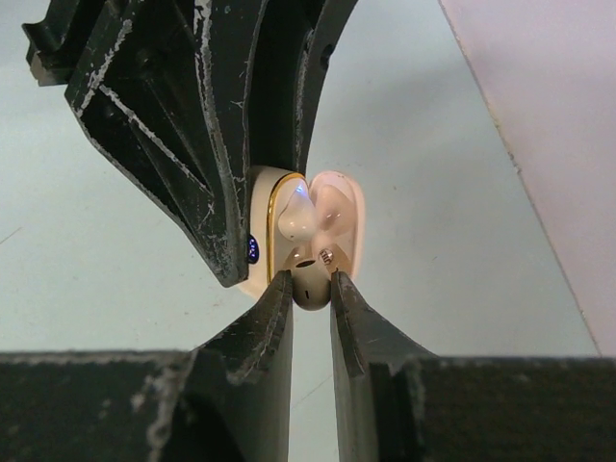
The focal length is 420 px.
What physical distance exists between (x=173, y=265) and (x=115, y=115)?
259 millimetres

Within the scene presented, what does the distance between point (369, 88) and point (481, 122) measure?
21.3cm

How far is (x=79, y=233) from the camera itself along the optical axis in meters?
0.354

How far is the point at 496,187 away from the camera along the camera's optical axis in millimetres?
621

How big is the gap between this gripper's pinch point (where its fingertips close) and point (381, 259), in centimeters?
35.6

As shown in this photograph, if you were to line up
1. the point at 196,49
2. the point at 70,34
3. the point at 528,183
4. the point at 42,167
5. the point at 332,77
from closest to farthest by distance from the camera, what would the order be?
the point at 196,49 < the point at 70,34 < the point at 42,167 < the point at 332,77 < the point at 528,183

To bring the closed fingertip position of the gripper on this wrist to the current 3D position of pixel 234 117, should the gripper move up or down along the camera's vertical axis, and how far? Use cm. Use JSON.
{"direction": "up", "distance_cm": 5.1}

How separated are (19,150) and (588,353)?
799mm

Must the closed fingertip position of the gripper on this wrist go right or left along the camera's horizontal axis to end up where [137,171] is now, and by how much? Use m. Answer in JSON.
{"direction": "left", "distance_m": 0.063}

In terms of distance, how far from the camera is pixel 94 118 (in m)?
0.140

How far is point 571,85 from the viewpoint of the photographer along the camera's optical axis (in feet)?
1.857

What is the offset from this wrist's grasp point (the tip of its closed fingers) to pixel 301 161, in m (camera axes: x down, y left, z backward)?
(-0.044, 0.004, -0.007)

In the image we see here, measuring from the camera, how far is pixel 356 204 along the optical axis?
15.3 centimetres

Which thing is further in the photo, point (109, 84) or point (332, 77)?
point (332, 77)

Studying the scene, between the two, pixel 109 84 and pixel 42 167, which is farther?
pixel 42 167

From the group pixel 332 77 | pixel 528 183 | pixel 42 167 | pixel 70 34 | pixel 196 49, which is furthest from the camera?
pixel 528 183

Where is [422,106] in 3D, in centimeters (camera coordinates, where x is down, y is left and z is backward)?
(-17.5, -16.0, -57.7)

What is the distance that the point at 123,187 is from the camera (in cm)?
37.7

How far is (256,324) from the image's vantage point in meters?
0.094

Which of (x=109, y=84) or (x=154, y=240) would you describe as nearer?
(x=109, y=84)

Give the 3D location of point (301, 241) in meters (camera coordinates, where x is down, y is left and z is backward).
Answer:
(0.004, 0.002, -0.147)

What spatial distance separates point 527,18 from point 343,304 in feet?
2.107

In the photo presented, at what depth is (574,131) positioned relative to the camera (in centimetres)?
58.5

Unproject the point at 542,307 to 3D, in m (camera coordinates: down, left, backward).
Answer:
(0.116, -0.356, -0.618)

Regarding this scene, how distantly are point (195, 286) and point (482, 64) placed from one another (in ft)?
1.839

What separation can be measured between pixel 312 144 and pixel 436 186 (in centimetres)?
19.2

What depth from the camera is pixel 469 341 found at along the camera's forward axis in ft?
1.750
